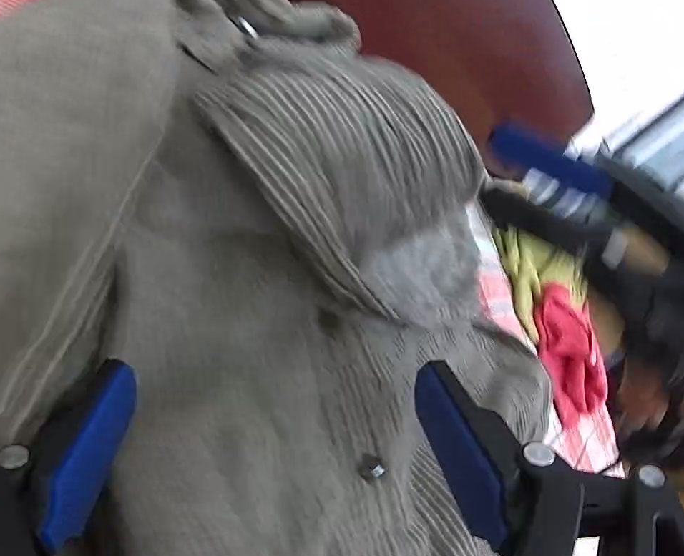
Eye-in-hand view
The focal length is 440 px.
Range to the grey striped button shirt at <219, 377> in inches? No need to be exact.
I'd say 6 inches.

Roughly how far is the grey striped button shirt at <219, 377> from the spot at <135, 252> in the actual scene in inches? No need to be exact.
It comes to 2 inches.

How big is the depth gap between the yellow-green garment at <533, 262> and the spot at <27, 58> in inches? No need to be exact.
Close to 17 inches.

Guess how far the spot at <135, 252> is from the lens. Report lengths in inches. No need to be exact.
Its depth is about 6 inches.

